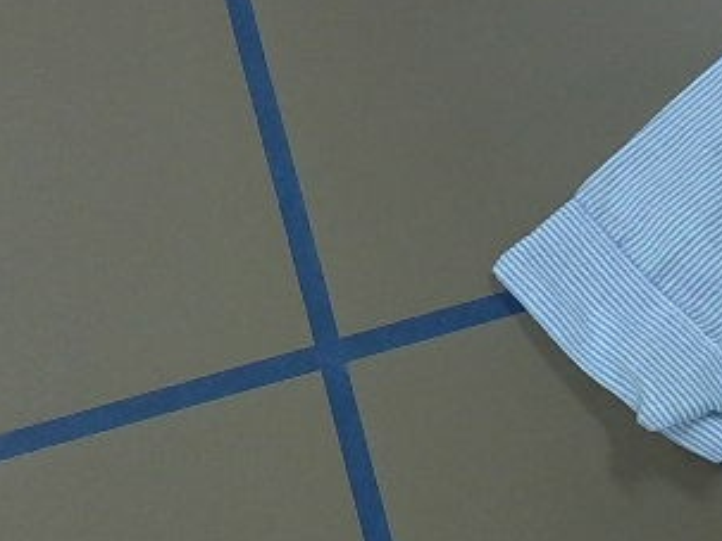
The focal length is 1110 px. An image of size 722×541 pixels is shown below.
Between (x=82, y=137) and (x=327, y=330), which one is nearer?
(x=327, y=330)

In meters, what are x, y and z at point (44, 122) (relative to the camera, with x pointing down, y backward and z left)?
(-0.060, -0.473, 0.128)

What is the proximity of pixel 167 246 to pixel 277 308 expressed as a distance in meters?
0.051

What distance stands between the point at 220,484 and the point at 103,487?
0.044m

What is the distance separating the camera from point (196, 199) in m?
0.456

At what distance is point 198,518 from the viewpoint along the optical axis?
0.423m

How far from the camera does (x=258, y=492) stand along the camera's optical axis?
42.2 centimetres

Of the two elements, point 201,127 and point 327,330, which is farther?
point 201,127

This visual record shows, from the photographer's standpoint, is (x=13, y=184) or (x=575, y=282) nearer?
(x=575, y=282)

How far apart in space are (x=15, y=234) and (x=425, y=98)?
0.172 meters

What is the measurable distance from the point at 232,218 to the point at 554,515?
0.565 ft

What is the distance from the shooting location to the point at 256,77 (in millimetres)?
466

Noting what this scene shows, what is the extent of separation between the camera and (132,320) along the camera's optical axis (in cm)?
44.6

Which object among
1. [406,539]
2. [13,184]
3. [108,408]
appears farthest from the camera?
[13,184]

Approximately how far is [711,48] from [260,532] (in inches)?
10.32

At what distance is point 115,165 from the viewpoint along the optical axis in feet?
1.522

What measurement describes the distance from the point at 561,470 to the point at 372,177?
0.138 meters

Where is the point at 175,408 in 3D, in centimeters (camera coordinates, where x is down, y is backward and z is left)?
(5.3, -43.5, 7.1)

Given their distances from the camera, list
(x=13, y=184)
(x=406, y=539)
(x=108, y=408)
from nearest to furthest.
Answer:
(x=406, y=539)
(x=108, y=408)
(x=13, y=184)

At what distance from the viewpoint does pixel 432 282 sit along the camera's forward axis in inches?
17.10

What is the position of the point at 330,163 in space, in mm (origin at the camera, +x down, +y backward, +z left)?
(-43, -452, 12)

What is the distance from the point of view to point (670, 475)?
403 mm

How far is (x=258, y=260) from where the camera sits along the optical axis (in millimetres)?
446
